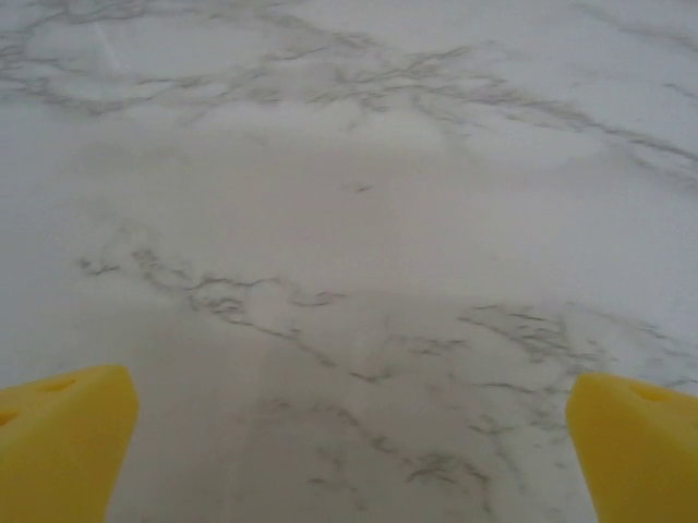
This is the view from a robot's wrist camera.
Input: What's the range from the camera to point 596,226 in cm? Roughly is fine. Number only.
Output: 17
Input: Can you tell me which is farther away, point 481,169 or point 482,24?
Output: point 482,24
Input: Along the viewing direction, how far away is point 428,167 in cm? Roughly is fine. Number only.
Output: 19
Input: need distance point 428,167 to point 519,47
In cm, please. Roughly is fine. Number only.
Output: 11
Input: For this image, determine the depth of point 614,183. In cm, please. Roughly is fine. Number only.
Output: 19
